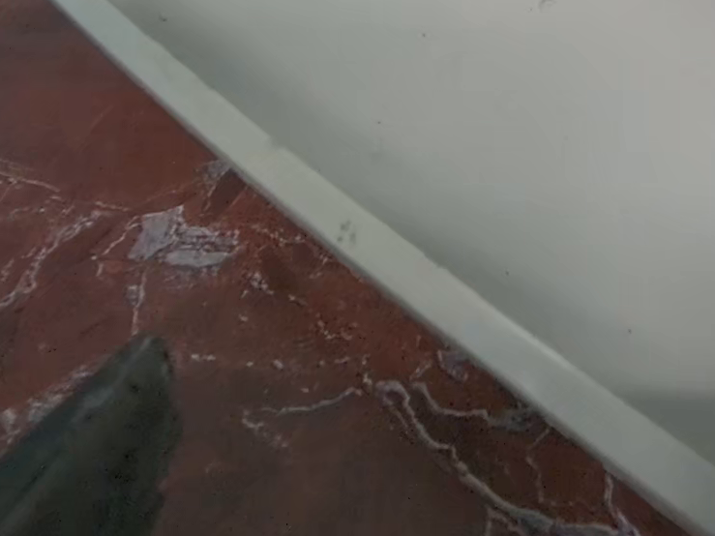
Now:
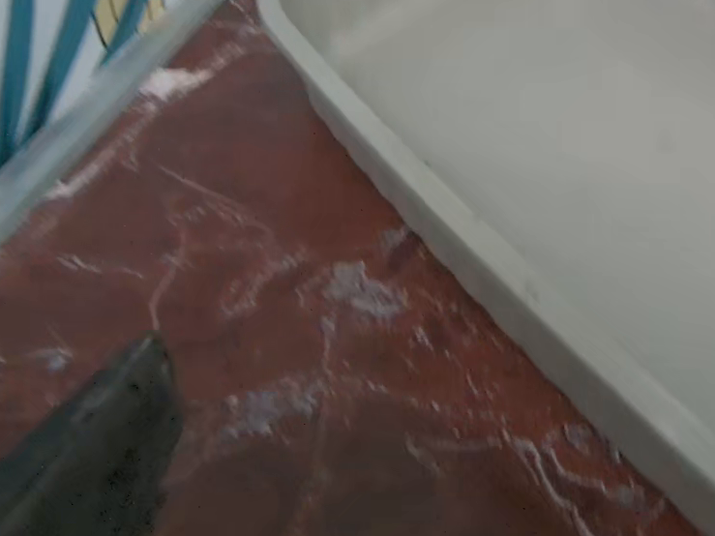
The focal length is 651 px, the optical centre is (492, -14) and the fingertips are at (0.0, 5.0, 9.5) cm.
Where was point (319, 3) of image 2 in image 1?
out of view
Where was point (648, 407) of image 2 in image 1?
[503, 356]
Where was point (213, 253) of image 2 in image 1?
out of view
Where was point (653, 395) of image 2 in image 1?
[509, 337]
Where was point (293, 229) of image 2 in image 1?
[87, 181]
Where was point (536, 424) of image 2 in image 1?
[404, 358]
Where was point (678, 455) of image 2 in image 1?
[545, 410]
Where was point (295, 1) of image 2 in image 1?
out of view
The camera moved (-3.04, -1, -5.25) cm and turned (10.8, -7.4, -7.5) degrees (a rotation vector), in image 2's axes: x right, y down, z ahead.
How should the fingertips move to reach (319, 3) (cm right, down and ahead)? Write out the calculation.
Same point in image 1: out of view, so can't triangulate
Depth ~ 32.3 cm
Right of the camera = (x - centre x) * depth / focal length = (319 - 492) * 32.3 / 651 = -8.6 cm
Down from the camera = (y - centre y) * depth / focal length = (3 - (-14)) * 32.3 / 651 = 0.8 cm
Offset = (right, down, depth) - fingertips = (-8.6, 0.8, 32.3) - (0.0, 5.0, 9.5) = (-8.6, -4.2, 22.8) cm
Between the fingers? no
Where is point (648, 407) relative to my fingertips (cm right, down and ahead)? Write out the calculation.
Same point in image 1: (503, 356)
Lens distortion: small
Without the rotation = (503, 356) rotated by (-10.8, 7.4, 7.5) degrees = (531, 547)
Parallax in y = 547 - 407 = 140 px
Pixels from centre = 547 - (-14) = 561 px
Depth = (focal length * move down - pixels from centre * move ahead) / parallax = (651 * (-1) - 561 * (-5.25)) / 140 = (-651 - (-2945.25)) / 140 = 2294.25 / 140 = 16.4 cm
Right of the camera ~ 3.9 cm
Down from the camera ~ 9.9 cm
Offset = (right, down, depth) - fingertips = (3.9, 9.9, 16.4) - (0.0, 5.0, 9.5) = (3.9, 4.9, 6.9) cm
Between the fingers? no
